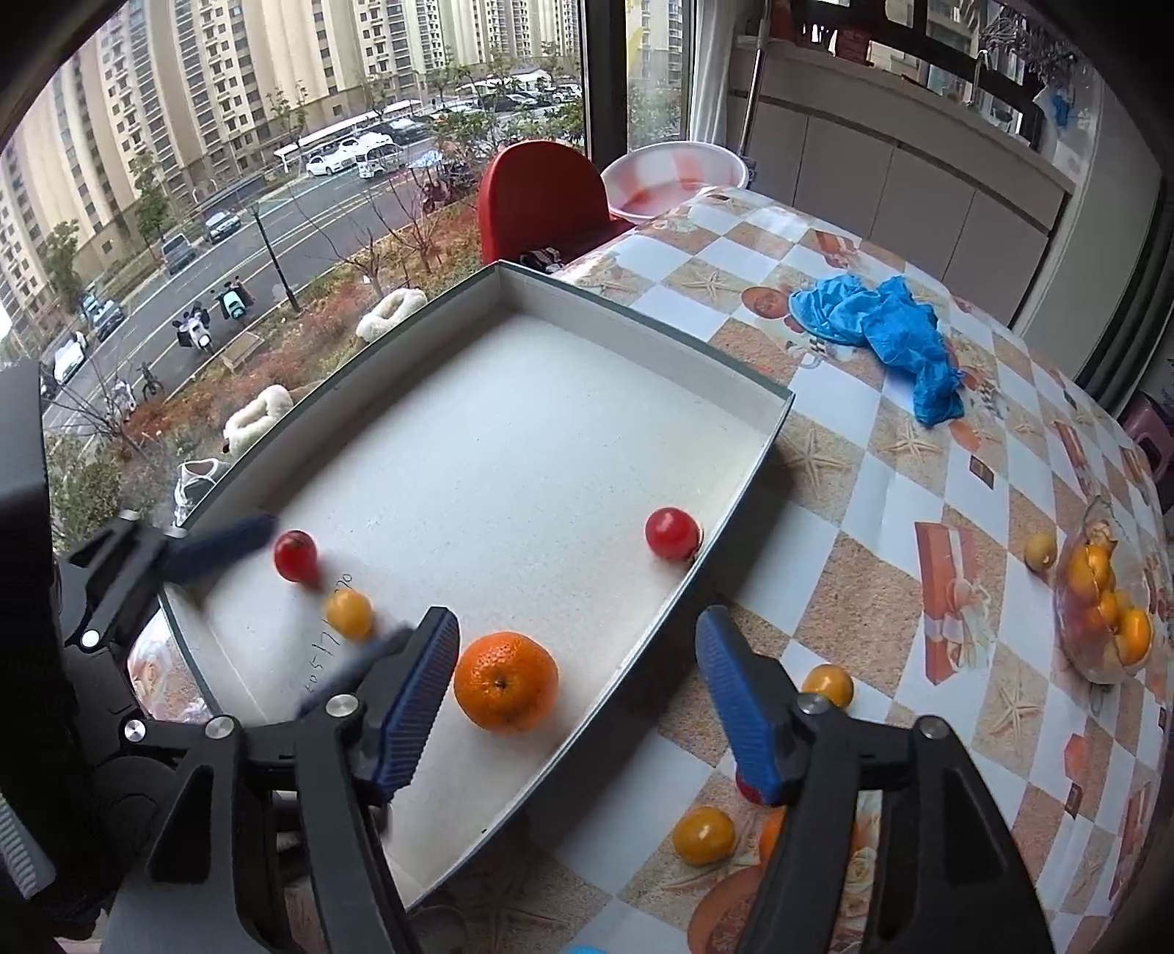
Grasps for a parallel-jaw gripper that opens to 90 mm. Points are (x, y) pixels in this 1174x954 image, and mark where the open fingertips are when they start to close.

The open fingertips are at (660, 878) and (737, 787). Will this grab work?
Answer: Yes

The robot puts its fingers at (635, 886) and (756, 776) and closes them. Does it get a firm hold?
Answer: Yes

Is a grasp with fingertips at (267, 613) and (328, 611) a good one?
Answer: No

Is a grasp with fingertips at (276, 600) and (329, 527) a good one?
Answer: Yes

